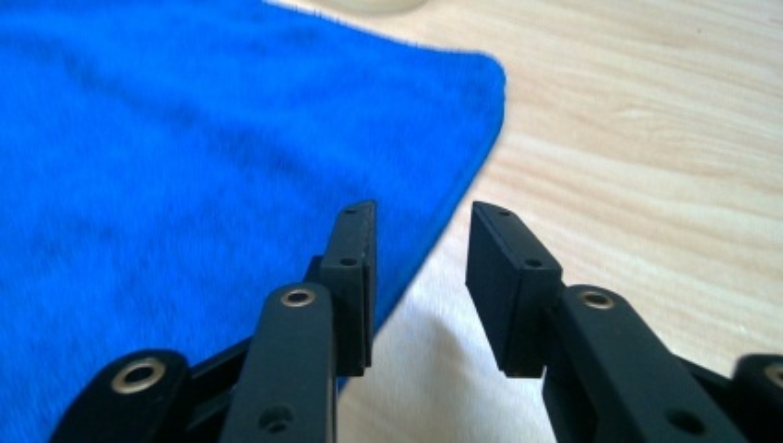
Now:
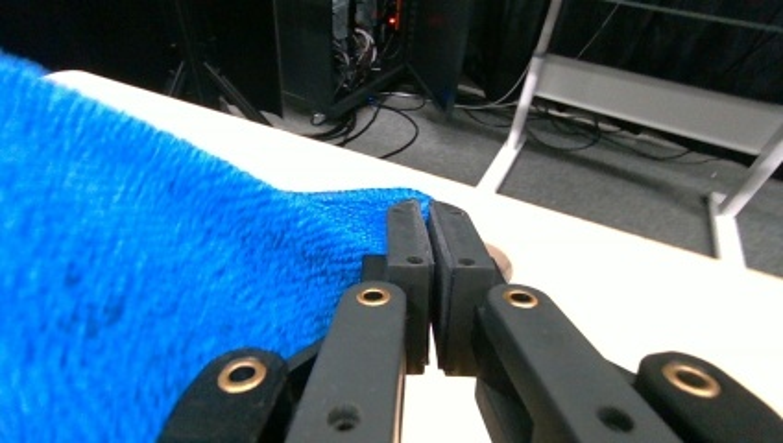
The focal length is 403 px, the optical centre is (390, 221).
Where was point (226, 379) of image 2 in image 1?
on the gripper
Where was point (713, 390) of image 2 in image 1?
on the gripper
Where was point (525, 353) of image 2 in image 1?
on the gripper
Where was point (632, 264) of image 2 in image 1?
out of view
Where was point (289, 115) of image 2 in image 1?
out of view
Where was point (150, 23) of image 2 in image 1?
out of view
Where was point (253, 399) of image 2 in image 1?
on the gripper
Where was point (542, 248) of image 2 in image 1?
out of view
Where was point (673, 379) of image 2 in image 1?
on the gripper
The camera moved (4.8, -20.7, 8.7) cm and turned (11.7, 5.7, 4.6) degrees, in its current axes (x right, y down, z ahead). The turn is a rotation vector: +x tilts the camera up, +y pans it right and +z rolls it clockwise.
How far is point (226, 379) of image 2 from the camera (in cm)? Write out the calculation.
Same point in image 1: it moves with the camera, so can't triangulate
Estimated depth ≈ 5.5 cm
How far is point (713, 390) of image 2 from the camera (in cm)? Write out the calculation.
Same point in image 1: it moves with the camera, so can't triangulate
Estimated depth ≈ 5.2 cm
